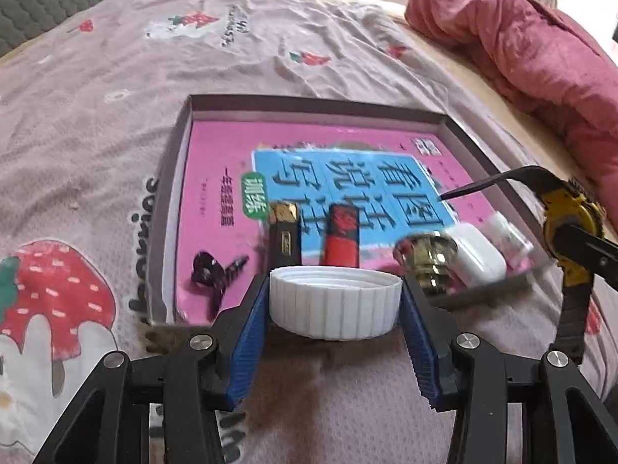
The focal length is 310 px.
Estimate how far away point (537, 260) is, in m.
0.238
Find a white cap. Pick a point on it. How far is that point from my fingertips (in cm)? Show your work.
Where the fingertips would meet: at (337, 282), depth ≈ 13.1 cm
White cap: at (324, 302), depth ≈ 9.3 cm
Ahead = object depth - fingertip depth = 9.3 - 13.1 = -3.8 cm
Right of the fingertips ≈ -0.4 cm
Down from the fingertips ≈ -0.3 cm
Total distance = sqrt(ahead^2 + right^2 + down^2) = sqrt((-3.8)^2 + (-0.4)^2 + (-0.3)^2) = 3.8 cm
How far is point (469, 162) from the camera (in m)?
0.330
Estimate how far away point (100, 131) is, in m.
0.226
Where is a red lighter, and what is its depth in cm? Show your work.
Position in the image: (341, 250)
Edges: (326, 234), (359, 236)
Apparent size = sqrt((359 - 326)^2 + (236 - 234)^2) = 33 px
Real size ≈ 2.2 cm
Depth = focal length * real size / apparent size = 310 * 2.2 / 33 = 20.7 cm
